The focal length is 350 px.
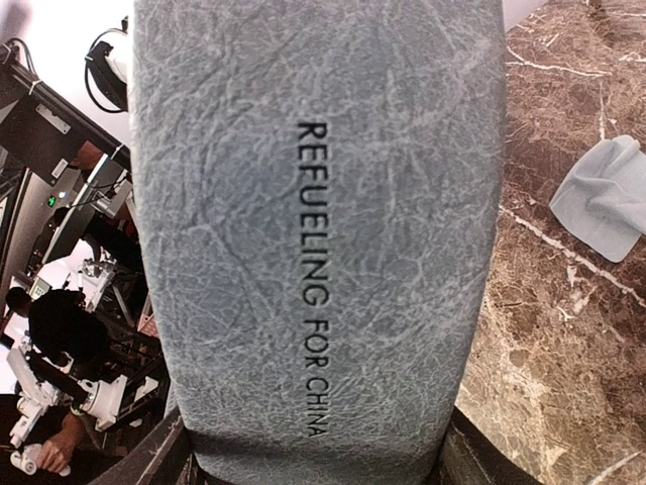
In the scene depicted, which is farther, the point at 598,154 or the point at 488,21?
the point at 598,154

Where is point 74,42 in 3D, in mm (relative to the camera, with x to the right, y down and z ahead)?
(-481, -401, 499)

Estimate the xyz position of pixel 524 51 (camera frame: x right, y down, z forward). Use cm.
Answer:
(34.4, -31.3, 43.2)

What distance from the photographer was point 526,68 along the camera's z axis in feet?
1.342

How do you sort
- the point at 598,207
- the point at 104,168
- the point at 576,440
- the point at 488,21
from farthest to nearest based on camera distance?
the point at 104,168 → the point at 598,207 → the point at 576,440 → the point at 488,21

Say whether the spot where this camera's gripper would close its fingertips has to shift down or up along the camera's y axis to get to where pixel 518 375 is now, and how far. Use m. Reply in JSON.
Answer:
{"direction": "down", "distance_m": 0.051}

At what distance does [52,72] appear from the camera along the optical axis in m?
0.531

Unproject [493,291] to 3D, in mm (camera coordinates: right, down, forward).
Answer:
(164, 44, 285)

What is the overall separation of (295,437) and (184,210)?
53 millimetres

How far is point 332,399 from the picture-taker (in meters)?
0.065

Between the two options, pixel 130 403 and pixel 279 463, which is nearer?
pixel 279 463

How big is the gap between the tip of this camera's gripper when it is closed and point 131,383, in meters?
0.903

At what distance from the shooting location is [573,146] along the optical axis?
0.288 m

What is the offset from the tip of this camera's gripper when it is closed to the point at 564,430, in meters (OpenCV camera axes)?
(0.174, 0.078, 0.078)

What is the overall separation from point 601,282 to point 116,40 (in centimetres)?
55.6

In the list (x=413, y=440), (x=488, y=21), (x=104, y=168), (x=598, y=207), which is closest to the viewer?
(x=488, y=21)

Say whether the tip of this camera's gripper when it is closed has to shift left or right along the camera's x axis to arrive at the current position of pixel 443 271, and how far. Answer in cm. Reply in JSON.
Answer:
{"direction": "right", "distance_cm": 2.2}

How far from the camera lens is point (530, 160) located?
12.91 inches

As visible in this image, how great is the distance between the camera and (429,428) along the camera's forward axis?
0.068 meters

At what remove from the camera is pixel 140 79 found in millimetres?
48

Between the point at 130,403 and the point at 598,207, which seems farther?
the point at 130,403

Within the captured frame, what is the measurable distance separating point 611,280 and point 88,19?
0.858m

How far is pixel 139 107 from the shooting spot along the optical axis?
0.050m

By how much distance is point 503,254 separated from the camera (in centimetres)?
29.7

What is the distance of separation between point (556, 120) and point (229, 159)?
425 millimetres

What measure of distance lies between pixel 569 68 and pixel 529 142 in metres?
0.154

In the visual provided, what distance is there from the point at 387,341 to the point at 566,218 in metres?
0.292
